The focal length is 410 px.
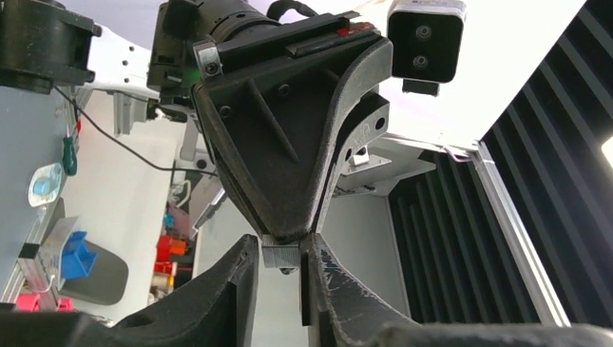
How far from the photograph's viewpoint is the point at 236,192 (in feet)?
0.58

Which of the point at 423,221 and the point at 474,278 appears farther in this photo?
the point at 423,221

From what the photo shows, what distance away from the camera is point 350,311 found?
0.08 meters

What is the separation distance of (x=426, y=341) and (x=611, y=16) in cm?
307.9

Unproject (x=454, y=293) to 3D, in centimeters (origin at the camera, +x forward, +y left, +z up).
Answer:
(304.6, -110.9, -89.5)

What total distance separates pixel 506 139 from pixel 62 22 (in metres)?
2.92

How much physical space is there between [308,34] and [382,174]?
0.76 m

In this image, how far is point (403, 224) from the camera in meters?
3.71

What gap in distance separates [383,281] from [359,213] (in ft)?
2.15

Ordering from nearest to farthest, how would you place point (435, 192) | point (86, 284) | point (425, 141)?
point (425, 141)
point (86, 284)
point (435, 192)

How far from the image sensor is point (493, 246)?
107.99 inches

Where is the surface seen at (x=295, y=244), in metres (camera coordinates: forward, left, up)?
(0.144, 0.004, -0.025)

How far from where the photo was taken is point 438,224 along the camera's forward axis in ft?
10.57

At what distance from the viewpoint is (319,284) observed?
9.4 centimetres

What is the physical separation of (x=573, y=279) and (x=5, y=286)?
2.63 metres

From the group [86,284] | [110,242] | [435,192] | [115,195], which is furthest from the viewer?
[435,192]

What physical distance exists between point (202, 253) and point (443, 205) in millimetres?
1919

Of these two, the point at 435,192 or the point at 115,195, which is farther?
the point at 435,192

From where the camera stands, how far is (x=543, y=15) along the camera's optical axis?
2.397 ft

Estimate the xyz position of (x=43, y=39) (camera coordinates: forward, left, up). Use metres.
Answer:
(0.374, 0.244, 0.124)

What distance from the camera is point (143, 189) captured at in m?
2.79

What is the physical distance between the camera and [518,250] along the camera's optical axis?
2.660ft
